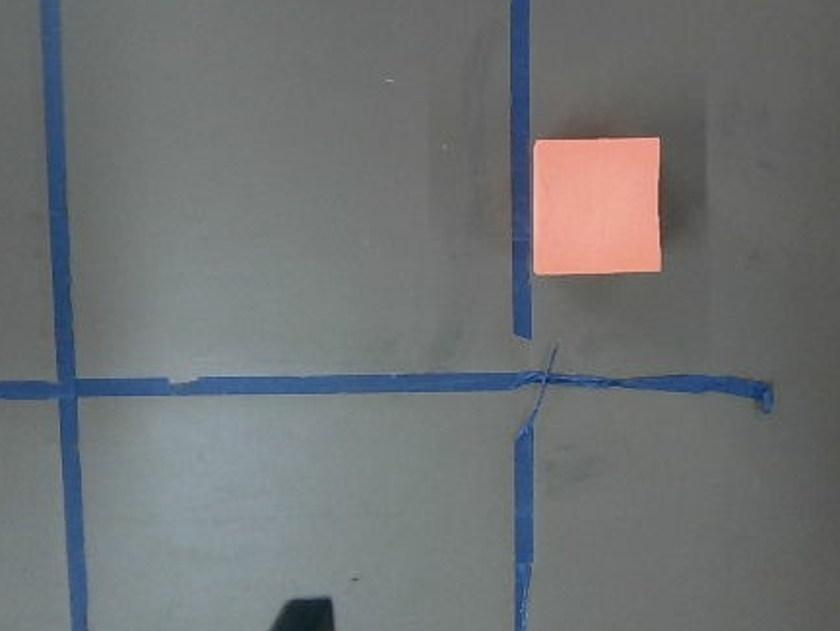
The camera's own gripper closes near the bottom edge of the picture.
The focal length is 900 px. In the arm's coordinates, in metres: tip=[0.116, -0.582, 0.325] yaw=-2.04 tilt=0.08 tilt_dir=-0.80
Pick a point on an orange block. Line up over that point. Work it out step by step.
Orange block: pixel (596, 185)
Where the gripper would land: (550, 380)
Offset right in the picture ≈ 0.021 m
Offset up in the picture ≈ 0.099 m
Picture right, in the arm's axes = (cos(yaw), sin(yaw)) = (cos(-2.04), sin(-2.04)) = (-0.452, -0.892)
Picture up, in the arm's axes = (-sin(yaw), cos(yaw)) = (0.892, -0.452)
Move = offset right × picture right + offset up × picture up = 0.021 × (-0.452, -0.892) + 0.099 × (0.892, -0.452) = (0.079, -0.063) m
Goal = tip + move = (0.116, -0.582) + (0.079, -0.063) = (0.195, -0.645) m
Distance to move = √(0.079² + (-0.063)²) = 0.101 m
Already lined up (within 0.02 m)? 0.101 ≥ 0.02, so no
